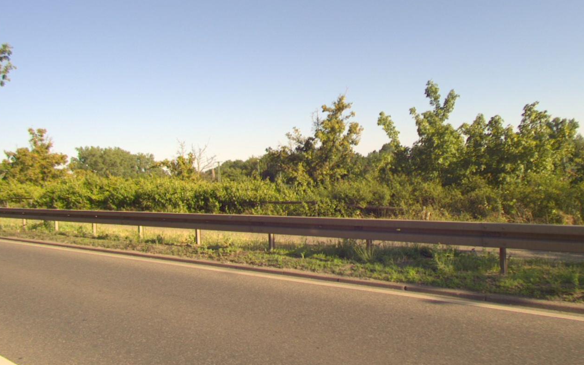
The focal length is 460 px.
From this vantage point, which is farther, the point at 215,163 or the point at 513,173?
the point at 215,163

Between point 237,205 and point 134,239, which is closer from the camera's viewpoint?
point 134,239

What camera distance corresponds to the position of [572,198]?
1009 cm

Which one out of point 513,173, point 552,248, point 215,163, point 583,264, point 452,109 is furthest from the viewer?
point 215,163

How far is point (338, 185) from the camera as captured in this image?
14.8 metres

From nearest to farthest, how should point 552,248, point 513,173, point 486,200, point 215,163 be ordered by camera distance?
point 552,248, point 486,200, point 513,173, point 215,163

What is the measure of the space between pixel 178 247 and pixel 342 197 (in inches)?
186

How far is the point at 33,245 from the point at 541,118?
12646 millimetres

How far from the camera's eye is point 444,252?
7.86 m

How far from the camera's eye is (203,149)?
25817mm

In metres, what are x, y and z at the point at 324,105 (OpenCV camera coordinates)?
(1.13, -2.55, 15.61)

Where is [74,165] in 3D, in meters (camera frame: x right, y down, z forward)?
(-14.49, -1.10, 31.54)

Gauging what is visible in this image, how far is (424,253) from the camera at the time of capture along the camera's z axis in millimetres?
7853

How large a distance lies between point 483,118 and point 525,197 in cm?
284

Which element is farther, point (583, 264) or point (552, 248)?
point (583, 264)

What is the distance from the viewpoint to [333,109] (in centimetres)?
1579

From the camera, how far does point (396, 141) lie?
541 inches

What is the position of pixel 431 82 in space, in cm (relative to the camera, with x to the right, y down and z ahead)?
(436, -306, 1419)

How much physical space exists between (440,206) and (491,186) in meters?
1.61

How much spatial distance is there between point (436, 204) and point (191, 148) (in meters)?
17.2

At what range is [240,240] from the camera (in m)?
10.3

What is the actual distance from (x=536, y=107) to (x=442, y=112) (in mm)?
3122

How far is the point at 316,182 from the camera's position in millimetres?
14928
